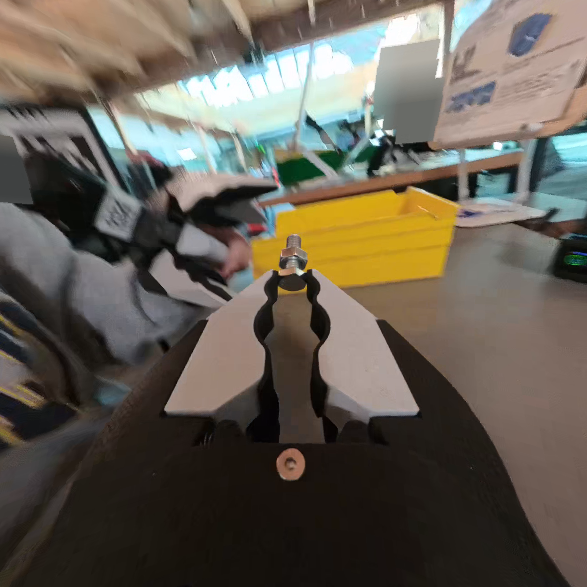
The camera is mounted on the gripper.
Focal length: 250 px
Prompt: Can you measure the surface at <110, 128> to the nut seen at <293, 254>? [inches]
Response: 270.1

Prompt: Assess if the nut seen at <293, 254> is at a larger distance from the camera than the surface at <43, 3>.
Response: no

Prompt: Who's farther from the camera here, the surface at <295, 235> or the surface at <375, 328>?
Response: surface at <295, 235>

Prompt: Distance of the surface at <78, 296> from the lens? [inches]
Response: 12.9

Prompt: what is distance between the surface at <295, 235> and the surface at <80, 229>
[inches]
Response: 6.9

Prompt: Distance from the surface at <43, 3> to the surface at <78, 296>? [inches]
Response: 212.7

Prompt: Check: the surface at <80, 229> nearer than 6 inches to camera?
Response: no

